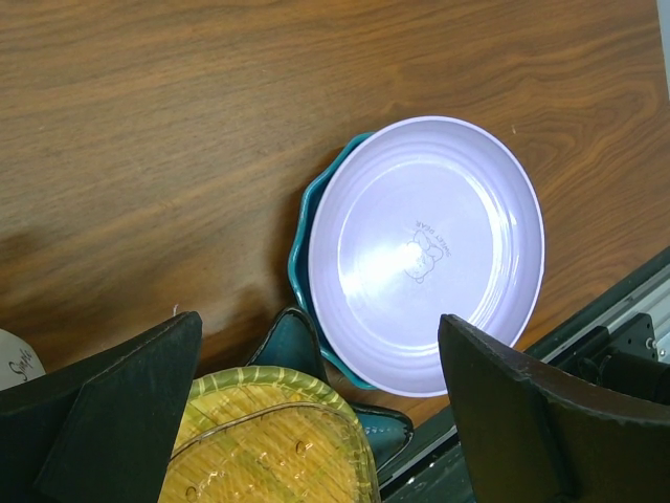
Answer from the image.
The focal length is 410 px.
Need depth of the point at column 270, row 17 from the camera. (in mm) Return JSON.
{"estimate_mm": 267}

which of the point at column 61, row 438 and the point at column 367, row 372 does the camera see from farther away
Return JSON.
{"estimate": "point at column 367, row 372"}

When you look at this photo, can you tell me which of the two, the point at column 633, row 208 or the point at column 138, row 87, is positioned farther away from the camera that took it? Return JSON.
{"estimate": "point at column 633, row 208"}

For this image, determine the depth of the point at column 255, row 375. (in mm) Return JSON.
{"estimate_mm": 227}

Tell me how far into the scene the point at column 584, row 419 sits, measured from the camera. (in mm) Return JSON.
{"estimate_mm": 62}

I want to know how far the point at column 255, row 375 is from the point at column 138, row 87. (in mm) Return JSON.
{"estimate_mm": 179}

